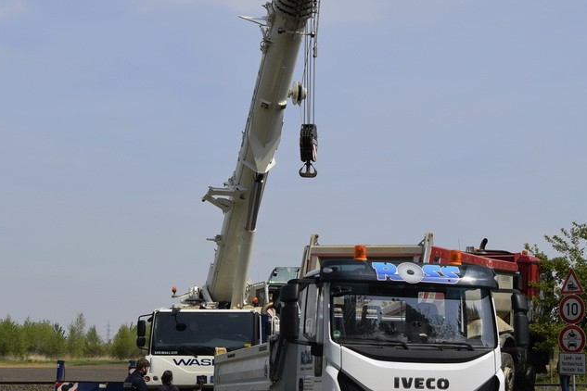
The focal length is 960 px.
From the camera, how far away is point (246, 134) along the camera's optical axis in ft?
65.2

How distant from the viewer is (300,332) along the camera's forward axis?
421 inches

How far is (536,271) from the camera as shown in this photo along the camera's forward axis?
799 inches

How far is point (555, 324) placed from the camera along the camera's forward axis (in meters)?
18.2

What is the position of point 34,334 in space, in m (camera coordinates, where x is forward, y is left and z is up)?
(62.33, 16.71, -8.97)

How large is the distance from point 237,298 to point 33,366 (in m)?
30.7

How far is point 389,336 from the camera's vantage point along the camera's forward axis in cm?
1005

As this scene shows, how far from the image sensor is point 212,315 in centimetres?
2005

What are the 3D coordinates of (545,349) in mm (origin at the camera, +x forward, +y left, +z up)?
(18716, -4960, -3034)

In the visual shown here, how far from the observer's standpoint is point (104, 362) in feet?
178

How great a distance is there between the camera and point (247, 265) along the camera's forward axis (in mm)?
21061

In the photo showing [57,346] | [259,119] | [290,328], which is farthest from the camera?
[57,346]

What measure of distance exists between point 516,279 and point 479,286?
9.46 meters

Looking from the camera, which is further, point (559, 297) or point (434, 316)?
point (559, 297)

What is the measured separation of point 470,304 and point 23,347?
54599 millimetres

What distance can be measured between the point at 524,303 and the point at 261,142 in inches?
374

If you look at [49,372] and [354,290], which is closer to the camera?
[354,290]

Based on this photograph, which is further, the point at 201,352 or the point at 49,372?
the point at 49,372

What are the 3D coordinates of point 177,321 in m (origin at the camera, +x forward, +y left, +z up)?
(19.89, 2.40, -2.62)

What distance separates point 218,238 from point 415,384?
12288 mm

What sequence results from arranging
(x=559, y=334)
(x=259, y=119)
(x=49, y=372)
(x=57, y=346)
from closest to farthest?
(x=559, y=334) < (x=259, y=119) < (x=49, y=372) < (x=57, y=346)

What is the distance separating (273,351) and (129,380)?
4.54 m

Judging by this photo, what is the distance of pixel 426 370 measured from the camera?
983 cm
